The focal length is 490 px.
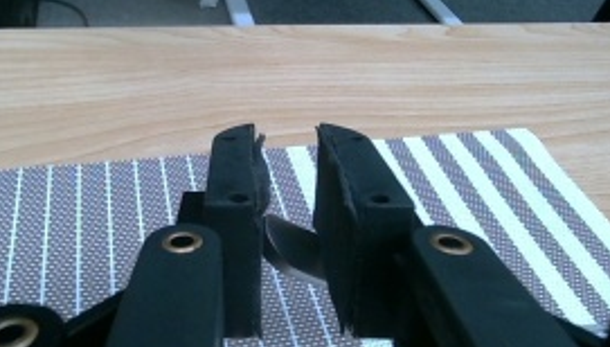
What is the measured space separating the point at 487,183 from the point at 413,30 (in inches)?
5.76

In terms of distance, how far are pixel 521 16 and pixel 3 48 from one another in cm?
198.8

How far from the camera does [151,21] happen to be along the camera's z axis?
4.592 feet

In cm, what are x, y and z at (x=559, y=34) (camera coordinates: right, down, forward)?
(19.6, -10.8, 40.1)

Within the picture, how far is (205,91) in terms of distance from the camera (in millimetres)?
270

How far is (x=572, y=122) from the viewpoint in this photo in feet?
1.052

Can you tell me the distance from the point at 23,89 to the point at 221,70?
4.36 inches

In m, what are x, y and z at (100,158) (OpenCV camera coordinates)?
(-0.097, -0.007, 0.221)

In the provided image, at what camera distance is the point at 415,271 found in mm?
73

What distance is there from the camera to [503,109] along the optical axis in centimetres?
31.5

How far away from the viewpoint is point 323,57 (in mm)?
317

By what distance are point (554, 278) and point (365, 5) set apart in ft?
5.319

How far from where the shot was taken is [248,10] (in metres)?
1.545

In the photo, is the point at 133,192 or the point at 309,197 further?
the point at 309,197

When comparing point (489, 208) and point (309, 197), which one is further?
point (489, 208)

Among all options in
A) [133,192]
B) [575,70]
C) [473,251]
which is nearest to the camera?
[473,251]

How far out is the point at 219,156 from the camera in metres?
0.092

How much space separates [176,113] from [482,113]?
0.183 meters

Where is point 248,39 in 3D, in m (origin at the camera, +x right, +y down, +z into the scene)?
(-0.037, -0.088, 0.314)

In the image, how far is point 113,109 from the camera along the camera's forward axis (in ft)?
0.804

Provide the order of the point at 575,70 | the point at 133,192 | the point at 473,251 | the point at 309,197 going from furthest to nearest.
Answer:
the point at 575,70, the point at 309,197, the point at 133,192, the point at 473,251

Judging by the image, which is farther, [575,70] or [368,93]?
[575,70]

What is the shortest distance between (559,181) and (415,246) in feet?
0.772
